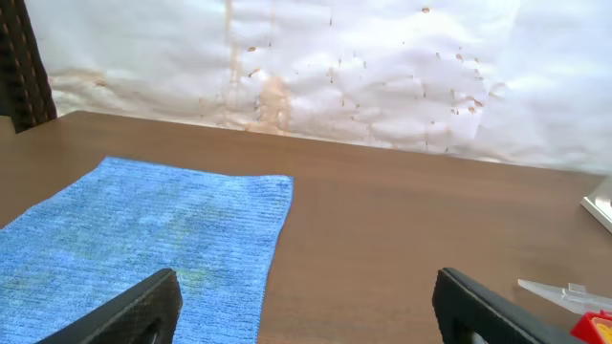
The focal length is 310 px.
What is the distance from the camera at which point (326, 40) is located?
54.8cm

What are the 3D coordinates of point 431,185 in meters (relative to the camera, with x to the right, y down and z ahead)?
(0.214, 0.021, 0.501)

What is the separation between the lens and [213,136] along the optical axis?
59.3cm

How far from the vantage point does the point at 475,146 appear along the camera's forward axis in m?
0.598

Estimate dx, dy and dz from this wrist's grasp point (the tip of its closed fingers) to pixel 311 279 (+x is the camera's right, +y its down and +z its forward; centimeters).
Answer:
(1.1, 7.3, 21.8)

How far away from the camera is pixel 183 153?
1.716 ft

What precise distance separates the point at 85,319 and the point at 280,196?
1.183 ft

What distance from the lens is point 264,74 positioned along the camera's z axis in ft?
1.920

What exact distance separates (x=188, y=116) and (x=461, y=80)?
526mm

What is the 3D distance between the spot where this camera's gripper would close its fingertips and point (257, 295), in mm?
212

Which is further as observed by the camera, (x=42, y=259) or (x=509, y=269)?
(x=509, y=269)

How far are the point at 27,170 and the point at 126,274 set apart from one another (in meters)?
0.278

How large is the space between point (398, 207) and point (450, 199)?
0.320 ft

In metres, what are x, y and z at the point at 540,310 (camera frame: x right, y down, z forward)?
(0.240, 0.137, 0.306)

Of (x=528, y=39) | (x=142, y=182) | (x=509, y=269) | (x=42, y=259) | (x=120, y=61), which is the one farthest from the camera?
(x=120, y=61)

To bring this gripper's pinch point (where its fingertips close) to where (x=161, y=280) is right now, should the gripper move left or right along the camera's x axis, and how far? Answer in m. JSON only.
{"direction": "left", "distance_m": 0.041}

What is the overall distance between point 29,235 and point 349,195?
1.264 feet

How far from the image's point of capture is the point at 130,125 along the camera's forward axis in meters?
0.605

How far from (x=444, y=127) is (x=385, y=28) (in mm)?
214

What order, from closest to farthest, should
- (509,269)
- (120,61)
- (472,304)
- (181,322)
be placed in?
(472,304), (181,322), (509,269), (120,61)

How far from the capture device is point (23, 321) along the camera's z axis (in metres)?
0.250

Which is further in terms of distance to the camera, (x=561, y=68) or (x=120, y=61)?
(x=120, y=61)

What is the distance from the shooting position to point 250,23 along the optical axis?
55.0cm

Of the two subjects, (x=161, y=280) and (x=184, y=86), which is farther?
(x=184, y=86)

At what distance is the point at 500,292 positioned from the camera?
1.056 feet

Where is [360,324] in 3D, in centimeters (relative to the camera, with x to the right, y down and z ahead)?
(5.5, 13.6, 27.6)

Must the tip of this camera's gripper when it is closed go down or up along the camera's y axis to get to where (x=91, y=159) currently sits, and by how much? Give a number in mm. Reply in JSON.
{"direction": "up", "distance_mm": 57}
